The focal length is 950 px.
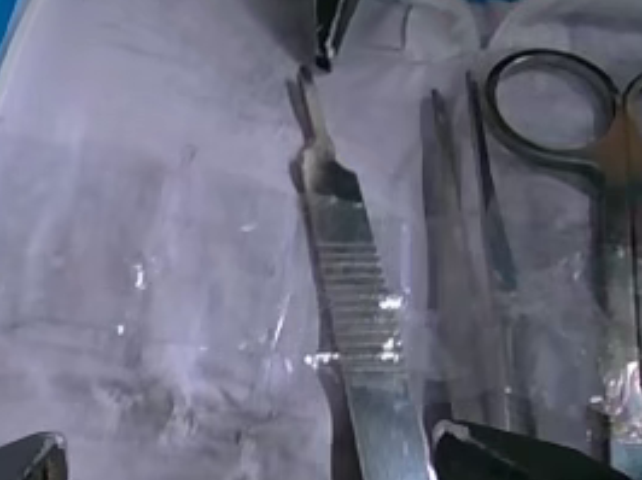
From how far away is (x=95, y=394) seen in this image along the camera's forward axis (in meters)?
0.125

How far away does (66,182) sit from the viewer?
0.484 ft

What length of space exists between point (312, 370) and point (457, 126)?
0.056m

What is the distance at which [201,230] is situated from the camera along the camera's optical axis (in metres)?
0.147

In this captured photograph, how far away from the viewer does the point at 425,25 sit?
0.185m

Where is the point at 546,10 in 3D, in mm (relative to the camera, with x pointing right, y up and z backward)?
(40, 41, -191)

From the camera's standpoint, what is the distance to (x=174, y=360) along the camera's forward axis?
0.431 feet

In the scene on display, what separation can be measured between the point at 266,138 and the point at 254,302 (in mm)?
34

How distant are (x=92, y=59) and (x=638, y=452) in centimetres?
10.8

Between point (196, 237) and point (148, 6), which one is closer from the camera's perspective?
point (196, 237)

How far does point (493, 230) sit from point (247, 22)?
0.199ft

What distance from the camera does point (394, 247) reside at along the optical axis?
0.150 metres

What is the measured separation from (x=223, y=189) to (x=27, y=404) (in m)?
0.049

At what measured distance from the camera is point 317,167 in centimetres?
16.0

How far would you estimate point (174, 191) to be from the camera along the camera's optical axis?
0.498 ft

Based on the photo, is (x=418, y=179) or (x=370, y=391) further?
(x=418, y=179)

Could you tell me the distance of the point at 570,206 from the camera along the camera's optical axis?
16.0 cm

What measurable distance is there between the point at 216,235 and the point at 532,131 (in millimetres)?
58

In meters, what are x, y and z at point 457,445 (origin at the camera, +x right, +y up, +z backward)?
(0.013, -0.019, -0.092)

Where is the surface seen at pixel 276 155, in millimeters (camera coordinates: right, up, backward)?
(-8, 13, -160)
